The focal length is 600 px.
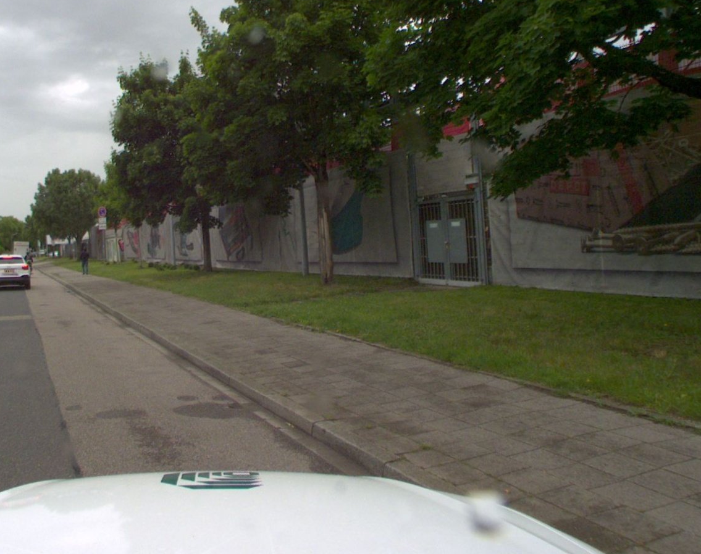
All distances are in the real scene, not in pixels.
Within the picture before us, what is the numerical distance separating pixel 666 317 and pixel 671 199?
2676 mm

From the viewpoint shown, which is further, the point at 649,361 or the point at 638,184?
the point at 638,184

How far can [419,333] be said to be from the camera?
853 centimetres

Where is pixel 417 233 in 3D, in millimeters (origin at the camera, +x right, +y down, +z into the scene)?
(1493, -1099, 15755)

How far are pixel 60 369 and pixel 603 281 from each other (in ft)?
30.4

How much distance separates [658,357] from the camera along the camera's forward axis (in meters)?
6.70

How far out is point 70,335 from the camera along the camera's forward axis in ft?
33.7

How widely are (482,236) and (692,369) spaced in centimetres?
799

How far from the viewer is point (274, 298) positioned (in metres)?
13.6

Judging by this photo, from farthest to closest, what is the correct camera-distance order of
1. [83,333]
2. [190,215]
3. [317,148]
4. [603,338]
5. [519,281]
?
[190,215] → [317,148] → [519,281] → [83,333] → [603,338]

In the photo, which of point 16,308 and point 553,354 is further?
point 16,308

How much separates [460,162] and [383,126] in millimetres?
1993

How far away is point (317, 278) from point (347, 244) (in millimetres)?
1634

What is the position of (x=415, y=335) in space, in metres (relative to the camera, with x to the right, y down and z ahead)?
(0.74, 0.75, 8.35)

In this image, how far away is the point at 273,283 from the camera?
17.0 m

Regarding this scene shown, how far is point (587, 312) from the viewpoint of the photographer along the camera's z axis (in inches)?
369

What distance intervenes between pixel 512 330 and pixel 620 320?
1448 mm

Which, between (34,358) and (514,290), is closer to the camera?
(34,358)

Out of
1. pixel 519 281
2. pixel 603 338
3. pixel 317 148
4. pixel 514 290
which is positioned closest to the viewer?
pixel 603 338

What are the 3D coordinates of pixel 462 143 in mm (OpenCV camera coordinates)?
(1449, -1852, 8899)

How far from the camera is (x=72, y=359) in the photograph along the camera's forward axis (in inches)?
312

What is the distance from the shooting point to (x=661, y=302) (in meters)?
10.1

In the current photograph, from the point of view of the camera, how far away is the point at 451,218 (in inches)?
585
